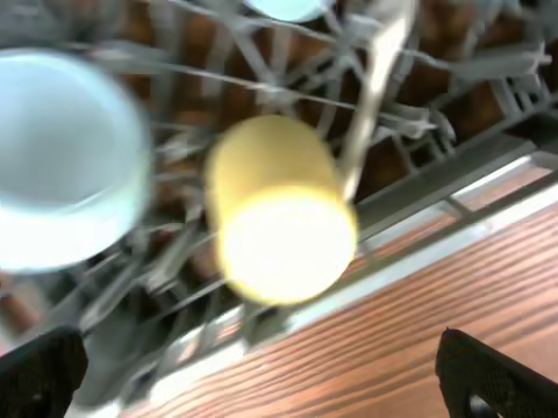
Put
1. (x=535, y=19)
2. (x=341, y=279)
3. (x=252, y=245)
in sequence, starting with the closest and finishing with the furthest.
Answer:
(x=252, y=245), (x=341, y=279), (x=535, y=19)

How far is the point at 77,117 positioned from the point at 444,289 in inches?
11.22

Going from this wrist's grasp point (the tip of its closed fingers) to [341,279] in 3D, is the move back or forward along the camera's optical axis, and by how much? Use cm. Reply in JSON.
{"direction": "forward", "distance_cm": 11.5}

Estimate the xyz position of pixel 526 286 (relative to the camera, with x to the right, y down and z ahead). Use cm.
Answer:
(19.2, 6.0, 30.2)

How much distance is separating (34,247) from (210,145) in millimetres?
129

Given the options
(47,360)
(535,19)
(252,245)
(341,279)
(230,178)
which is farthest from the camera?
(535,19)

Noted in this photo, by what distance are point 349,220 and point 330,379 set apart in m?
0.225

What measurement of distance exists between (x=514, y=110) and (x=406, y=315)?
0.557 feet

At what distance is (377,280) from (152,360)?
15.1 centimetres

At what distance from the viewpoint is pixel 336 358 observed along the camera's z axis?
1.074ft

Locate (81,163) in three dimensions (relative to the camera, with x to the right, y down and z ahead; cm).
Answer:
(-10.1, -2.3, 18.6)

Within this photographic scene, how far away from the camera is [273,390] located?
0.341 metres

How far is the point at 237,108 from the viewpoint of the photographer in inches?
10.30

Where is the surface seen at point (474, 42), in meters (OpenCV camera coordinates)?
(0.123, -0.106, 0.243)

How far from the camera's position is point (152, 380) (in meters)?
0.228

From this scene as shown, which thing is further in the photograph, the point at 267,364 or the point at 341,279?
the point at 267,364

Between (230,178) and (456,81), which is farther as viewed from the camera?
(456,81)

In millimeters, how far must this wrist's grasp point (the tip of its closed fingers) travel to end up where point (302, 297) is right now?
78

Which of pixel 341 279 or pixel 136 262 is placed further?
pixel 136 262

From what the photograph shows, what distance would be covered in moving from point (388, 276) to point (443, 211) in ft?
0.166

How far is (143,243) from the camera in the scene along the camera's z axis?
0.285m

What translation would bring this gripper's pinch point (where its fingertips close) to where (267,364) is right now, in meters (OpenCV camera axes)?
(-0.005, 0.102, 0.238)

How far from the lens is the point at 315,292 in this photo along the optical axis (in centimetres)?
17.0

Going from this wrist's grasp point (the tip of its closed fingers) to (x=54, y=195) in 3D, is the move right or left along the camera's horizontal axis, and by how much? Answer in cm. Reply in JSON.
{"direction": "left", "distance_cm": 10.4}

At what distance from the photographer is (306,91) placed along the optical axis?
0.840 feet

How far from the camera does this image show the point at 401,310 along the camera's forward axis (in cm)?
31.2

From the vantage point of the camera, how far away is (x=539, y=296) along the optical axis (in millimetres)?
304
